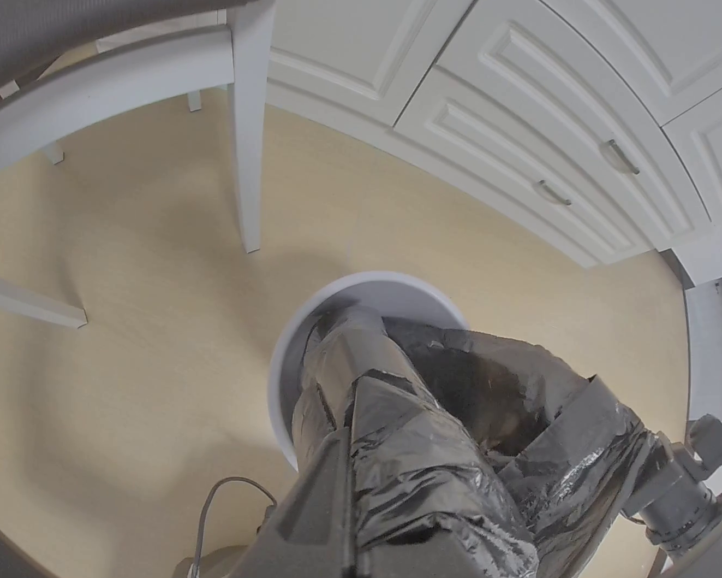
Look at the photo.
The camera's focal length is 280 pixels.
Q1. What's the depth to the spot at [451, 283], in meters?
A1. Around 0.610 meters.

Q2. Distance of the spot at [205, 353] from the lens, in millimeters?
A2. Around 418 millimeters.

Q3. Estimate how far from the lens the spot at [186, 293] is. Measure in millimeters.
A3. Around 429 millimeters.

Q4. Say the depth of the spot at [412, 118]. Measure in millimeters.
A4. Around 519 millimeters.

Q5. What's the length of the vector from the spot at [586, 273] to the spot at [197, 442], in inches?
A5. Around 46.4 inches.

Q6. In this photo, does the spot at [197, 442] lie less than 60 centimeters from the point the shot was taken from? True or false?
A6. True.

